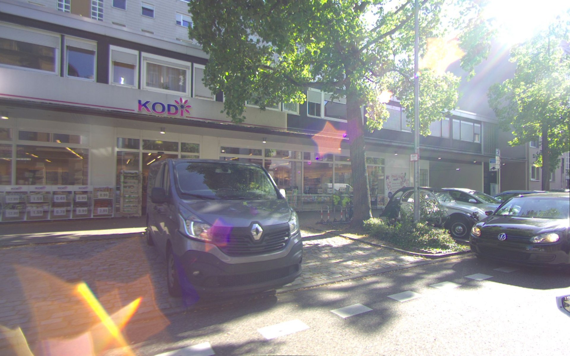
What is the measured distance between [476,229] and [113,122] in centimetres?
1218

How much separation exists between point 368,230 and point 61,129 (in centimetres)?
1126

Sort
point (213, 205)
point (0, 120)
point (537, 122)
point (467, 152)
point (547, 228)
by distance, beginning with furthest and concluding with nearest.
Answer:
point (467, 152)
point (537, 122)
point (0, 120)
point (547, 228)
point (213, 205)

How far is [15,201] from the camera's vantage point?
955 centimetres

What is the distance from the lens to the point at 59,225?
29.1 ft

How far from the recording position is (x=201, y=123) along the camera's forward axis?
437 inches

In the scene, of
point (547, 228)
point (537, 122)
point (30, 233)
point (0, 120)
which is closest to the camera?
point (547, 228)

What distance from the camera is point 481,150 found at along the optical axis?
25.4 meters

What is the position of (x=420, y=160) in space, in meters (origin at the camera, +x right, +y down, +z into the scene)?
(9.63, -1.34, 21.11)

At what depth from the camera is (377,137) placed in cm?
1884

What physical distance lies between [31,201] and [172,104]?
5554 millimetres

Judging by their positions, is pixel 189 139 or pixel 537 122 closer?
pixel 189 139

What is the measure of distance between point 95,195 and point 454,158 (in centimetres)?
2383

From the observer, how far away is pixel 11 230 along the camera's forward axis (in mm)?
7726

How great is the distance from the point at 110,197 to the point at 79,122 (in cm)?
287

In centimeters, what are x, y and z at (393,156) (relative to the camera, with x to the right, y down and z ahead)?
(709, -154, 1952)

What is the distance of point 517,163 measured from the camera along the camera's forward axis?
82.0ft

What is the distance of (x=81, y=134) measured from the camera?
35.8 ft

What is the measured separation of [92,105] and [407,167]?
18301mm

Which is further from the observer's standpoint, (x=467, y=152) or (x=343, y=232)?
(x=467, y=152)

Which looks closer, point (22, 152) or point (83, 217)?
point (83, 217)

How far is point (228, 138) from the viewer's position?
1375 centimetres

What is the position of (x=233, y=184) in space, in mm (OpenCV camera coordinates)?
(-1089, 89, 5959)
